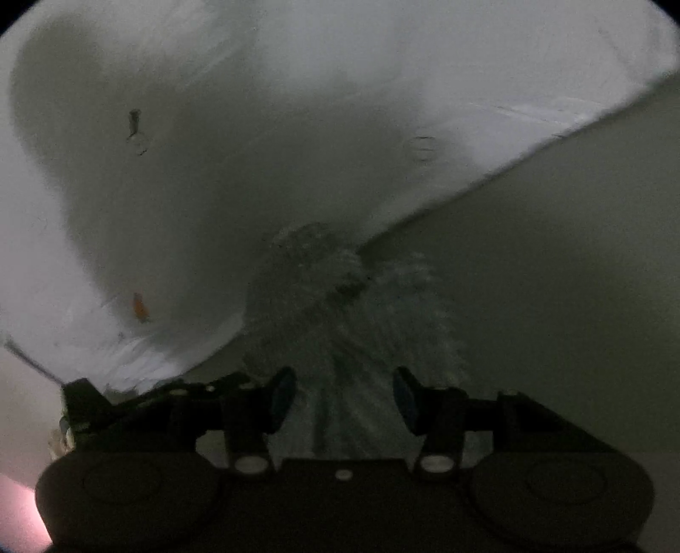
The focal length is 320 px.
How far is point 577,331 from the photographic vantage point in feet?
0.483

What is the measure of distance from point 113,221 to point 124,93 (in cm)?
16.6

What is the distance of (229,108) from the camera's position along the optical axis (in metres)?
0.235

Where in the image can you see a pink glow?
(21, 511)

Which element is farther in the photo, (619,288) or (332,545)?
(619,288)

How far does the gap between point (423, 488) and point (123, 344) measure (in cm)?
65.0

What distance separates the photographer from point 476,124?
24.3 centimetres

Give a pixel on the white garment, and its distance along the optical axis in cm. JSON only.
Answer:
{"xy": [212, 169], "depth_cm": 27.8}

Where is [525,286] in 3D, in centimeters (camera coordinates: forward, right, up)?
(18.8, 11.9, 0.7)

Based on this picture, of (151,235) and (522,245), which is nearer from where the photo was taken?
(522,245)

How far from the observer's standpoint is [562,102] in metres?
0.207

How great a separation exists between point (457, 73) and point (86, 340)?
782 mm

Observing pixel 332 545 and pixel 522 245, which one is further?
pixel 522 245

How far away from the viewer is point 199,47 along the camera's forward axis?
18.8cm

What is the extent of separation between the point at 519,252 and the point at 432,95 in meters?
0.154

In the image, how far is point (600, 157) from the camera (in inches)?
6.89

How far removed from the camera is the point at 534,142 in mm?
238

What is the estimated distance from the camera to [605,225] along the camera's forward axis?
0.156 meters

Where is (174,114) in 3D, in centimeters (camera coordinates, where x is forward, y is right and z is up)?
(23.1, -16.3, 17.3)
